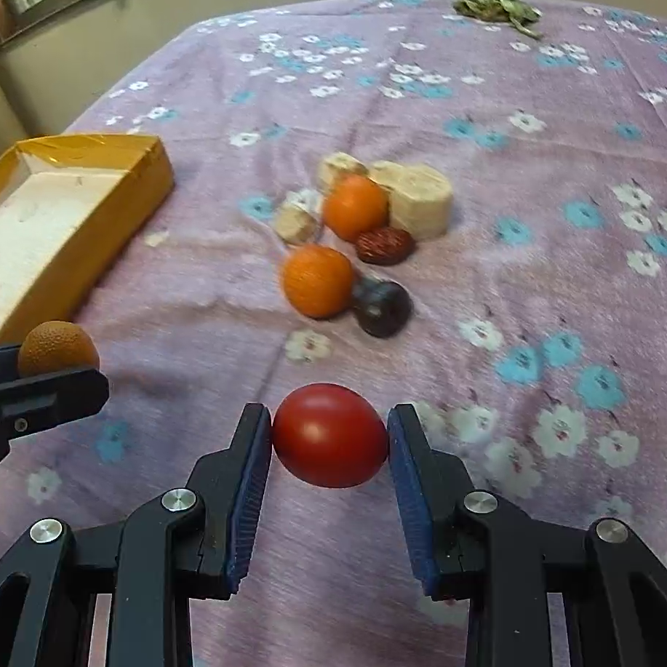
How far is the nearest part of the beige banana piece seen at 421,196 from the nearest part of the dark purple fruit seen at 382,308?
Around 4 centimeters.

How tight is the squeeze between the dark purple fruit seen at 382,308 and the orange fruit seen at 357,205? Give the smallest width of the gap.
Around 4 centimeters.

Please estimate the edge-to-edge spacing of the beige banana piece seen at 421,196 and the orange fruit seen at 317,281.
Around 4 centimeters.

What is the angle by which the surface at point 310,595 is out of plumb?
Around 90°.

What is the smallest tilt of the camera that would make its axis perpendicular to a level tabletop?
Around 35°.

